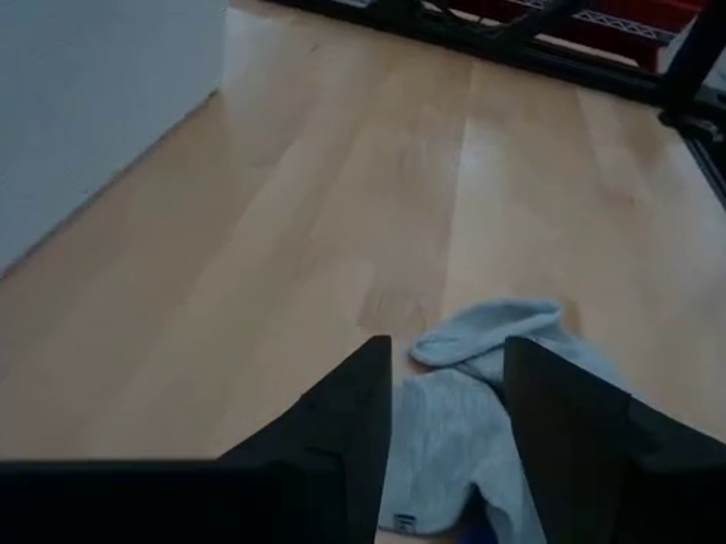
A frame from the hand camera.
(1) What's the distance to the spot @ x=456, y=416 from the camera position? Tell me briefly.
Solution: The depth of the spot @ x=456, y=416 is 202 mm.
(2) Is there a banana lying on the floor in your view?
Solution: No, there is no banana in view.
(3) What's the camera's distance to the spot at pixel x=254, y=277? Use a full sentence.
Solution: Seen from the camera, the spot at pixel x=254, y=277 lies at a depth of 268 mm.
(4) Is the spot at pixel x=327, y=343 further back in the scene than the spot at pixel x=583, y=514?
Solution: Yes.
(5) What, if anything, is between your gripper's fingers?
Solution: A light grey piece of fabric
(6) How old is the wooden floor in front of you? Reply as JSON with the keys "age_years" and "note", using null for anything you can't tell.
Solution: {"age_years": null, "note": "The floor's age can't be told from a photo."}
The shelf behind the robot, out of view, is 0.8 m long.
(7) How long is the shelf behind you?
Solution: 0.8 m
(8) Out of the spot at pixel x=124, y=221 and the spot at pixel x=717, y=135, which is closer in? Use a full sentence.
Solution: Between the spot at pixel x=124, y=221 and the spot at pixel x=717, y=135, the one closer to the camera is the spot at pixel x=124, y=221.
